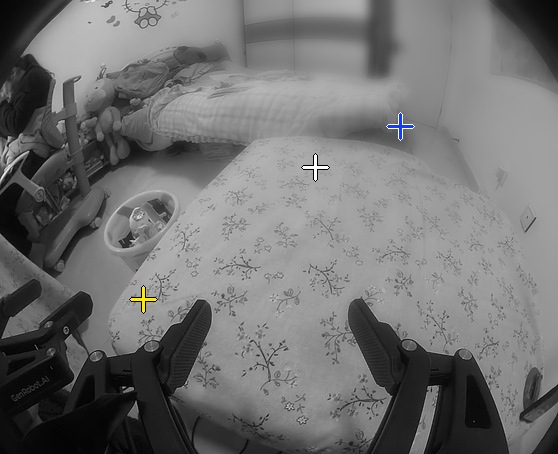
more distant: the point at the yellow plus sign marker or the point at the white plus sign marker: the point at the white plus sign marker
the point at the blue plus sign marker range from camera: 0.463 meters
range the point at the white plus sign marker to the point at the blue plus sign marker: 0.310 meters
